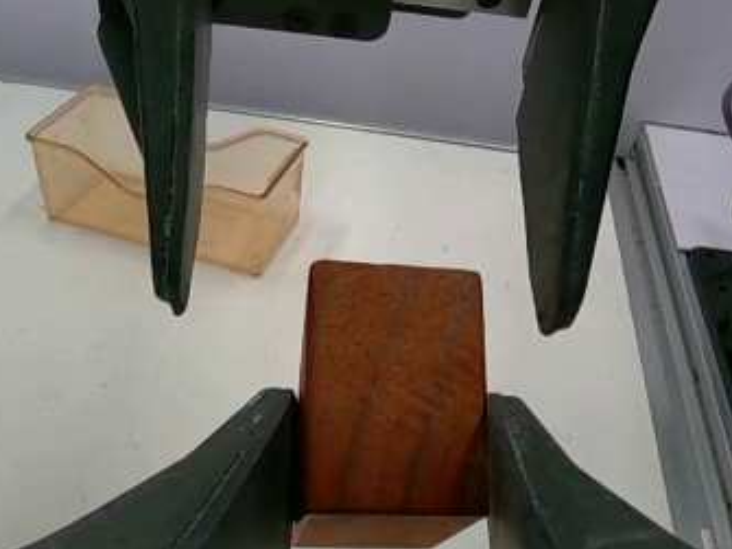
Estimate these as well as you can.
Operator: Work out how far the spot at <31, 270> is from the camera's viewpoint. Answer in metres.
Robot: About 0.549 meters
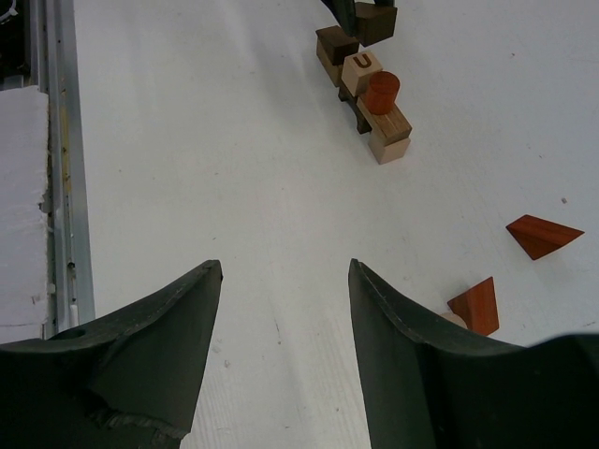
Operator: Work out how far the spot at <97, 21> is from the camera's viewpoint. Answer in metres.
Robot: About 0.472 meters
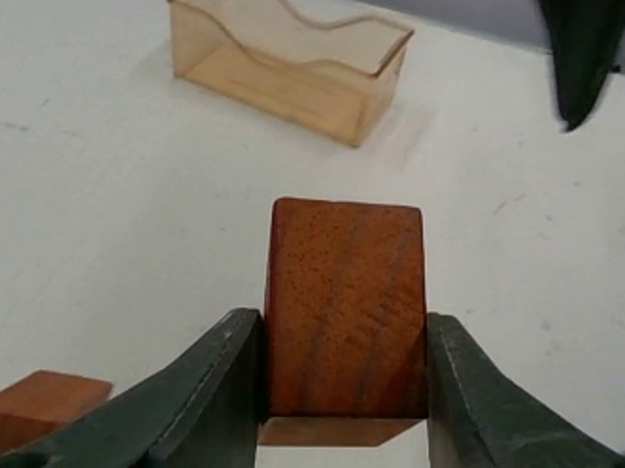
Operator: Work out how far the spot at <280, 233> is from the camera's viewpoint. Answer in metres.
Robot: About 0.144 meters
